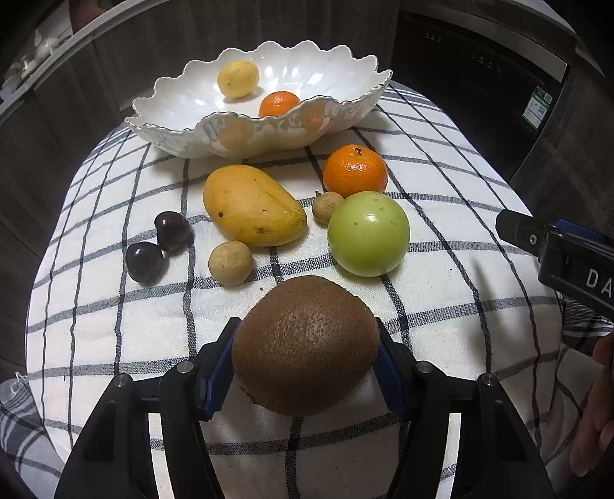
Real dimensions only: which is smaller, the dark plum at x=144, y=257 or the yellow mango?
dark plum
Should the white scalloped bowl at x=337, y=87 go down or up in the frame in order to reach the dark plum?
down
Going by the photo, to move the yellow mango to where the orange at x=355, y=169 is, would you go right or left?
right
To get the white scalloped bowl at x=337, y=87 to the cloth at x=465, y=300, which way does it have to go in the frame: down or up?
down
In this photo, which way must the dark plum travel vertically to reach the orange at x=355, y=169: up or down?
up
Does moving the white scalloped bowl at x=337, y=87 to where the cloth at x=465, y=300 is mean moving it farther from the camera or closer to the camera?
closer
